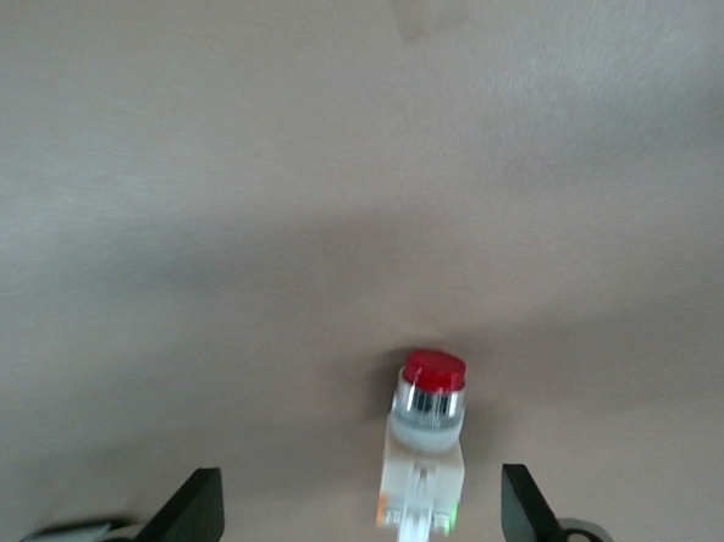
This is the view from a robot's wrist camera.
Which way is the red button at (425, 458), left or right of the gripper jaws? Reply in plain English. Measured against the claw, the red button at (425, 458) lies right.
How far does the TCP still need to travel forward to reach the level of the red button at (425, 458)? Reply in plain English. The forward offset of the red button at (425, 458) from the gripper's fingertips along the approach axis is 0.6 inches.
